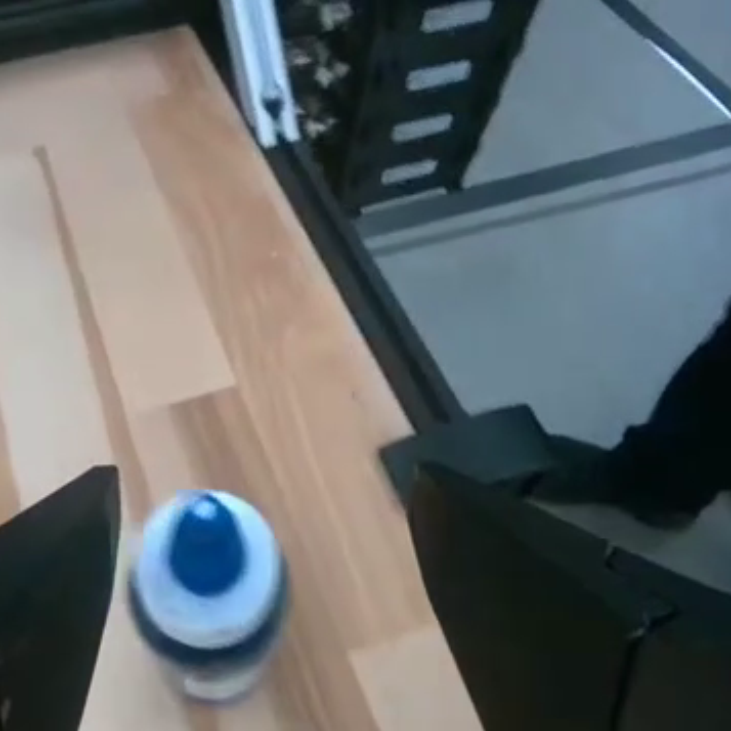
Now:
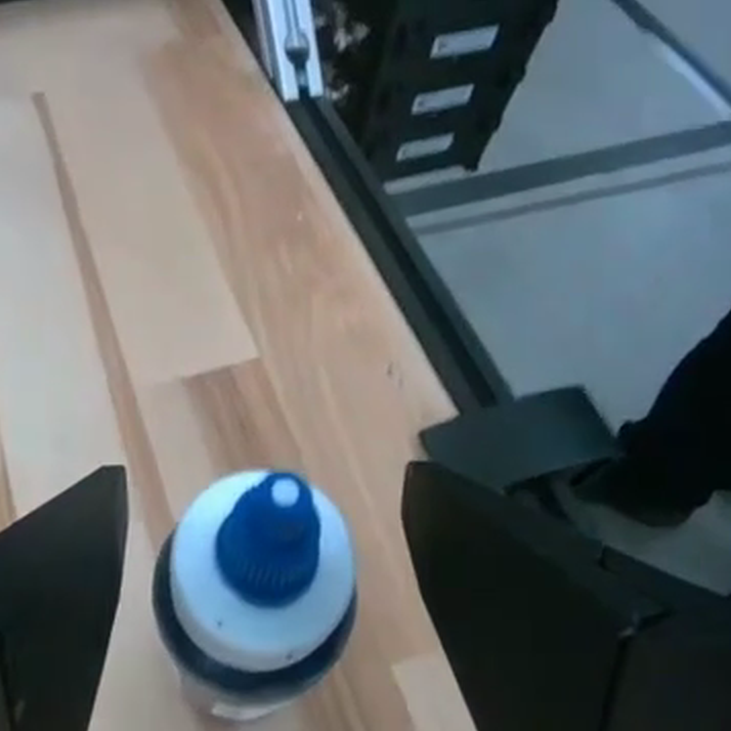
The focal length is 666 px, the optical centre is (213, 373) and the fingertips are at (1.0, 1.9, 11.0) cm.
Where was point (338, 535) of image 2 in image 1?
[263, 538]
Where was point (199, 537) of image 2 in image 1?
[153, 545]
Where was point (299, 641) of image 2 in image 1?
[238, 623]
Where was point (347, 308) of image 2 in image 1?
[316, 338]
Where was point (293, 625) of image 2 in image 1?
[232, 609]
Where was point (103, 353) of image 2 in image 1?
[99, 384]
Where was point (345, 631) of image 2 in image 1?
[281, 615]
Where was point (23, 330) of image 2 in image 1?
[29, 364]
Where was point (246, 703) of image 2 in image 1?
[208, 679]
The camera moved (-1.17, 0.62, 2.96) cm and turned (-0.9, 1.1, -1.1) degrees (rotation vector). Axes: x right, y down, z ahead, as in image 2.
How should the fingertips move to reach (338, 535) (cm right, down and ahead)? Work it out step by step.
In image 1: (263, 538)
Lens distortion: small
With the camera's turn undone = (263, 538) rotated by (0.9, -1.1, 1.1) degrees = (247, 528)
Disparity in x = 247 − 338 = -91 px
Pixels from centre = 247 − 213 = 34 px
Depth = (focal length × move right − pixels from centre × move ahead) / disparity = (666 × (-1.17) − 34 × 2.96) / (-91) = (-779.22 − 100.64) / (-91) = -879.86 / (-91) = 9.7 cm
Right of the camera = (x − centre x) × depth / focal length = (338 − 213) × 9.7 / 666 = 1.8 cm
Down from the camera = (y − centre y) × depth / focal length = (535 − 373) × 9.7 / 666 = 2.4 cm
From the fingertips = (right, down, depth) − fingertips = (1.8, 2.4, 9.7) − (1.0, 1.9, 11.0) = (0.8, 0.5, -1.3) cm
Would the fingertips close on that exact spot? yes
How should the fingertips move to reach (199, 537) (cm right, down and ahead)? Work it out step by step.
In image 1: (153, 545)
Lens distortion: small
With the camera's turn undone = (153, 545) rotated by (0.9, -1.1, 1.1) degrees = (137, 533)
Disparity in x = 137 − 199 = -62 px
Pixels from centre = 137 − 213 = -76 px
Depth = (focal length × move right − pixels from centre × move ahead) / disparity = (666 × (-1.17) − (-76) × 2.96) / (-62) = (-779.22 − (-224.96)) / (-62) = -554.26 / (-62) = 8.9 cm
Right of the camera = (x − centre x) × depth / focal length = (199 − 213) × 8.9 / 666 = -0.2 cm
Down from the camera = (y − centre y) × depth / focal length = (537 − 373) × 8.9 / 666 = 2.2 cm
From the fingertips = (right, down, depth) − fingertips = (-0.2, 2.2, 8.9) − (1.0, 1.9, 11.0) = (-1.2, 0.3, -2.1) cm
Would the fingertips close on that exact spot? yes
